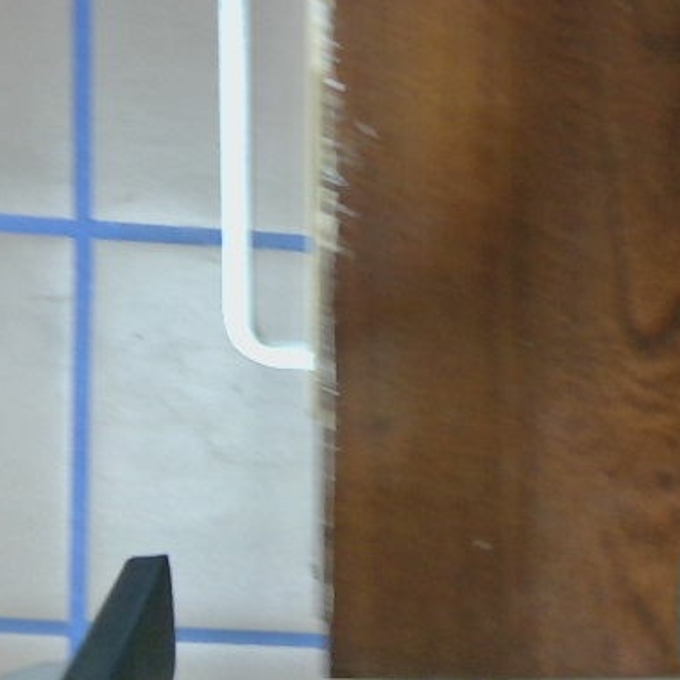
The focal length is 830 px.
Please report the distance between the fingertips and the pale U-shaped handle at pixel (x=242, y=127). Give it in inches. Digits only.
13.2
